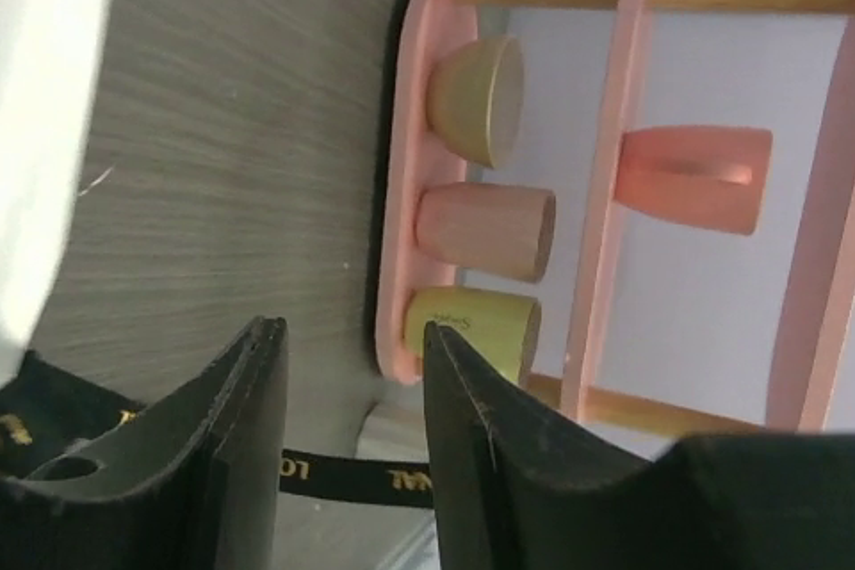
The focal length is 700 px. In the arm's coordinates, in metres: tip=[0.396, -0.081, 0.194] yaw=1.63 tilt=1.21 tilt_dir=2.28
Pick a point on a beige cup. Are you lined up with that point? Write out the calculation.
Beige cup: pixel (476, 95)
Going straight down, the gripper lands at: (4, 263)
Offset right in the picture ≈ 0.431 m
Offset up in the picture ≈ 0.019 m
Picture right, in the arm's axes = (cos(yaw), sin(yaw)) = (cos(1.63), sin(1.63)) = (-0.059, 0.998)
Picture up, in the arm's axes = (-sin(yaw), cos(yaw)) = (-0.998, -0.059)
Move = offset right × picture right + offset up × picture up = 0.431 × (-0.059, 0.998) + 0.019 × (-0.998, -0.059) = (-0.044, 0.429) m
Target = tip + move = (0.396, -0.081) + (-0.044, 0.429) = (0.352, 0.348) m
Distance to move = √((-0.044)² + 0.429²) = 0.431 m
Lined up (within 0.02 m)? 0.431 ≥ 0.02, so no
